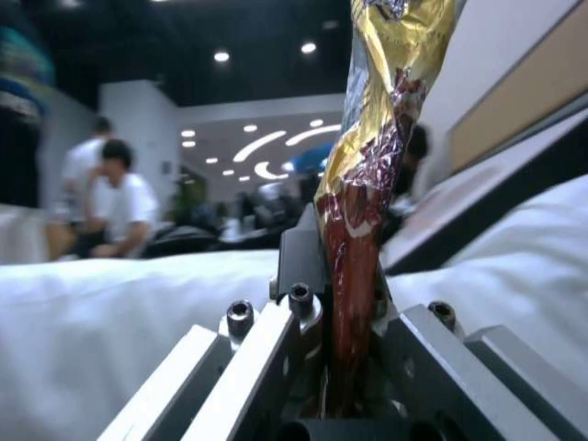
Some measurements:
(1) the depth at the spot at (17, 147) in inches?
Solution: 46.8 inches
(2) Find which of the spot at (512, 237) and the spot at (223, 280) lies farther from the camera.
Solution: the spot at (223, 280)
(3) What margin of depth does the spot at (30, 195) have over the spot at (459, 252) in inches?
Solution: 37.3 inches
